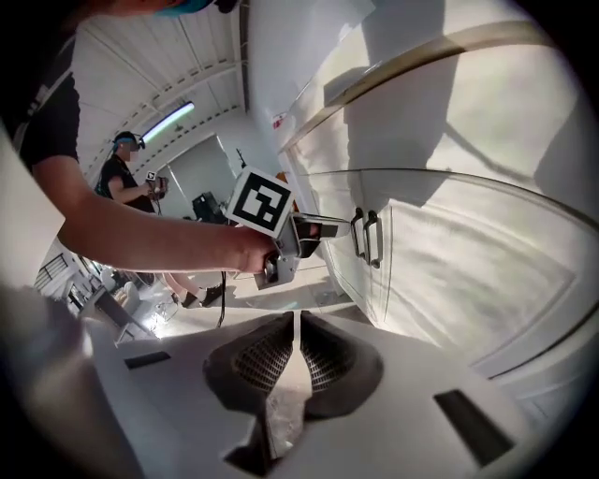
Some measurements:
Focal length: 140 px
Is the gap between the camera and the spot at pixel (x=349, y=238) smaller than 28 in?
Yep

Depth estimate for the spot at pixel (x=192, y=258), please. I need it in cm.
15.4 cm

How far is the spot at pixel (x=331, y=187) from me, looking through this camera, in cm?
29.7 cm

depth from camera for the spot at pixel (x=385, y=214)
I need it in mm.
187 mm

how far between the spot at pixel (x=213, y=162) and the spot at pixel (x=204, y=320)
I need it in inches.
161.1 in

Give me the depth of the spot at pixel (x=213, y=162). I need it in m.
3.355 m

